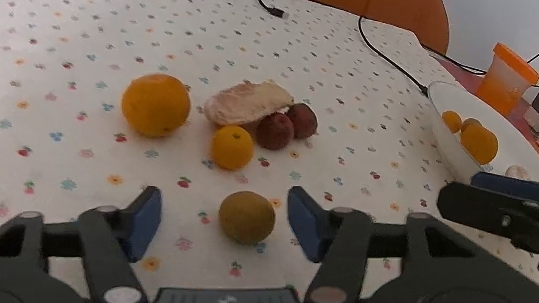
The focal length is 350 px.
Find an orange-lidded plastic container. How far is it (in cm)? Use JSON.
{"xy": [509, 77], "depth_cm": 43.5}
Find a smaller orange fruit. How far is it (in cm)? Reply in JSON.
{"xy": [477, 138], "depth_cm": 27.6}
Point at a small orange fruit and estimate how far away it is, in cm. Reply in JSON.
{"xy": [155, 103], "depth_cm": 18.8}
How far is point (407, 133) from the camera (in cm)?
30.4
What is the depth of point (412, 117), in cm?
33.7
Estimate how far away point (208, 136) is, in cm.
22.0
